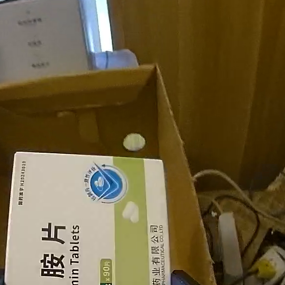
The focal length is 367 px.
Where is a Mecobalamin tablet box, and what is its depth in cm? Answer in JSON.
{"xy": [85, 261], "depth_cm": 13.2}
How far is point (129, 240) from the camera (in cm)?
13.6
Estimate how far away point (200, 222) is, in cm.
19.8
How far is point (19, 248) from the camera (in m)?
0.132
